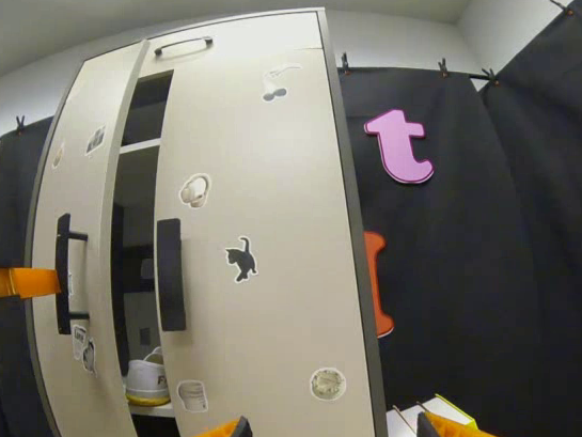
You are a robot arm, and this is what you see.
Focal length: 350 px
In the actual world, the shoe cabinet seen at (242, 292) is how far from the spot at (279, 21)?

570 millimeters

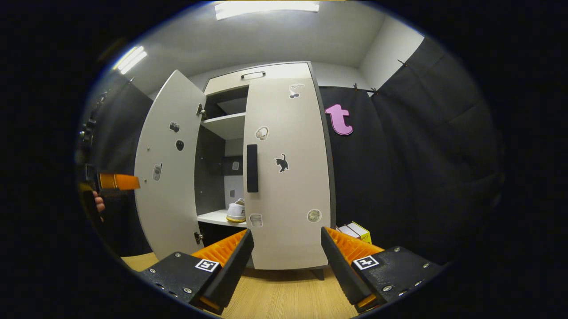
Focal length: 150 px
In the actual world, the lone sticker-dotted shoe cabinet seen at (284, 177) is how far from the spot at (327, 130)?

219 millimeters

